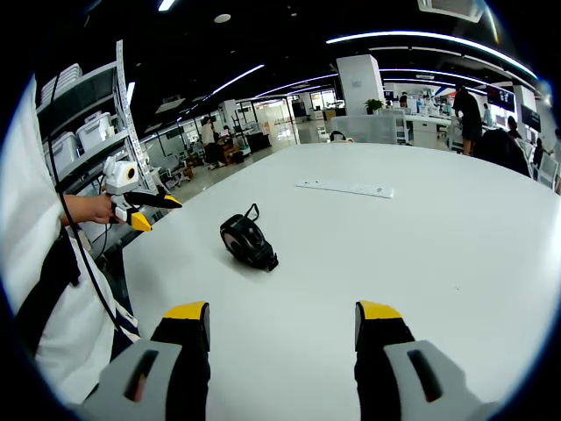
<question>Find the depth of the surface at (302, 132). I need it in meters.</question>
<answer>5.03 meters</answer>
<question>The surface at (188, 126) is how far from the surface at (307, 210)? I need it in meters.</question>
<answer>6.25 meters</answer>
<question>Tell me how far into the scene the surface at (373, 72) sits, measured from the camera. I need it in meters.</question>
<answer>3.28 meters</answer>
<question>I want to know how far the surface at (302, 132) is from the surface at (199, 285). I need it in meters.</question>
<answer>5.43 meters</answer>
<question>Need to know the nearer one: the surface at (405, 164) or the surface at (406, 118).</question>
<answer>The surface at (405, 164)</answer>
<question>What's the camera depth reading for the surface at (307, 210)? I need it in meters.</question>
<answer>0.44 meters</answer>
